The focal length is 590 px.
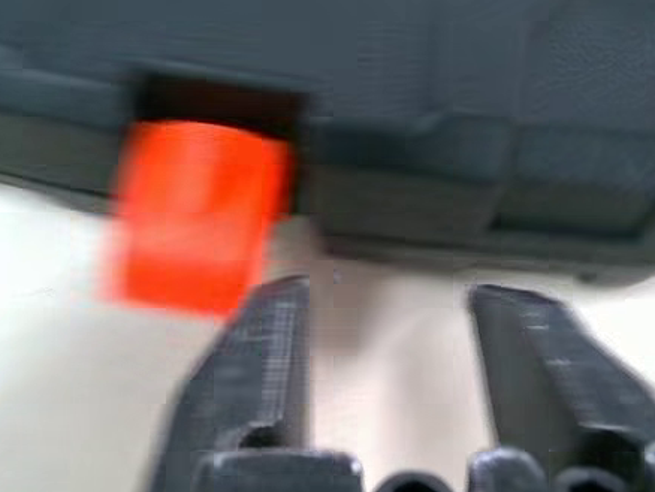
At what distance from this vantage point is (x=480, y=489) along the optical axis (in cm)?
5.3

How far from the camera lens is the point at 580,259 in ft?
0.40

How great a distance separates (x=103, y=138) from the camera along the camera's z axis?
10.6 cm

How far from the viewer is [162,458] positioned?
0.06m

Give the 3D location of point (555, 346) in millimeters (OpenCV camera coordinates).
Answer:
(29, 13, 74)

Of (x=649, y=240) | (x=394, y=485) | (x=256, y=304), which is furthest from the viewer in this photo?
(x=649, y=240)

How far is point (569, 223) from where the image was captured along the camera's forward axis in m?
0.11

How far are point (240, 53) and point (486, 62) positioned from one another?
41 mm

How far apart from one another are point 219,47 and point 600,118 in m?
0.07

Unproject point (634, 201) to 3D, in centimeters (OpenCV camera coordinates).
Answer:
(5.4, -0.8, 10.2)

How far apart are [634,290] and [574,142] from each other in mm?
49

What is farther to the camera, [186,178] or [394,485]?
[186,178]

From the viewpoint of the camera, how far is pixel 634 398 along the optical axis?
2.59 inches

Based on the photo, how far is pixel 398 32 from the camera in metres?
0.10

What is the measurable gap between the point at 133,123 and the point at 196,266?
2.9 cm

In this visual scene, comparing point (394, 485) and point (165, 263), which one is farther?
point (165, 263)

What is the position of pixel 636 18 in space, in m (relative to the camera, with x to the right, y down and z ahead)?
(0.056, -0.041, 0.106)

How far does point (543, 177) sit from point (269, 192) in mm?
46

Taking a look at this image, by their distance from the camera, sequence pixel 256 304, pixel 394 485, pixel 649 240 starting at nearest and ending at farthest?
pixel 394 485 < pixel 256 304 < pixel 649 240

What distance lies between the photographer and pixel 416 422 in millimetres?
119

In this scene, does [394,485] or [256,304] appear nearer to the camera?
[394,485]

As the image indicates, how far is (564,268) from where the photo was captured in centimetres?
12.5
